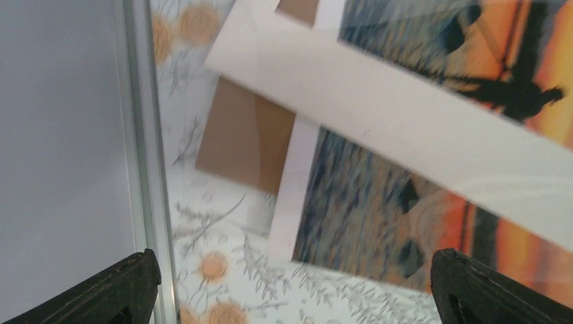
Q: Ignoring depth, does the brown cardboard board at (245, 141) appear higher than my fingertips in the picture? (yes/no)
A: Yes.
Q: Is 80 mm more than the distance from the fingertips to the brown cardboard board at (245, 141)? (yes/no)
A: No.
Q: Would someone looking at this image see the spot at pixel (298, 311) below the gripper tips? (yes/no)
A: Yes.
